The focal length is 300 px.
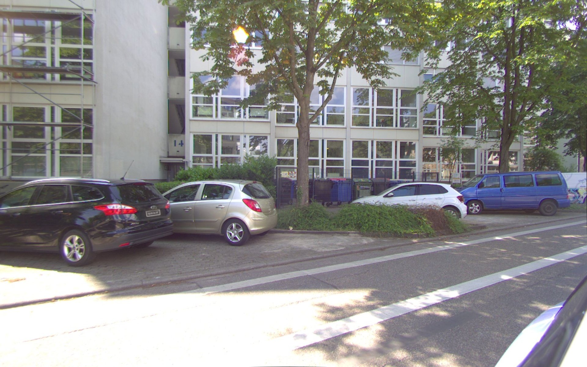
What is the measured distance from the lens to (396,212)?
8.73 metres

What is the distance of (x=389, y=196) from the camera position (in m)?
10.7

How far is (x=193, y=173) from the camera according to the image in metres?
16.7

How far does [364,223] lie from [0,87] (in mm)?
14775

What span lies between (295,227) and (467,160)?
1966 centimetres

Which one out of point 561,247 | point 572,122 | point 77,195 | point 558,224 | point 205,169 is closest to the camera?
point 77,195

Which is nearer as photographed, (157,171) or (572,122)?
(157,171)

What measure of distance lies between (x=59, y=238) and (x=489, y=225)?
11.2 meters

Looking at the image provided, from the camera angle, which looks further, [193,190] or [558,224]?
[558,224]

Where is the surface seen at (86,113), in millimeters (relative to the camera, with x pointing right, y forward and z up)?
(-9429, 14073, 2992)

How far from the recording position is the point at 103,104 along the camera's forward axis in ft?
40.6

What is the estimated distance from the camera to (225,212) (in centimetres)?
690

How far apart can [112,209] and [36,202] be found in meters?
1.58

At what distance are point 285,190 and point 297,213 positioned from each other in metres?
6.59

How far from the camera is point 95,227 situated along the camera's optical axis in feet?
17.0

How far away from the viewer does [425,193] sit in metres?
10.4

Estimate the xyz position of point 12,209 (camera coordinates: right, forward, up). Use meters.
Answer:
(-5.07, 5.56, -0.52)

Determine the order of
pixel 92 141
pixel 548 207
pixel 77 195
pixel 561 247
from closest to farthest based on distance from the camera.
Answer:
pixel 77 195 → pixel 561 247 → pixel 92 141 → pixel 548 207

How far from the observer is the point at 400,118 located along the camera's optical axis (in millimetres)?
22185

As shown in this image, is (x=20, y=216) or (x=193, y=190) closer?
(x=20, y=216)

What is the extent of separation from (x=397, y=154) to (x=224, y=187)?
17877 mm

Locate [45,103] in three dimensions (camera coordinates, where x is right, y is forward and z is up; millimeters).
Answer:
(-9809, 12174, 2957)

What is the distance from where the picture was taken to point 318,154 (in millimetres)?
21773
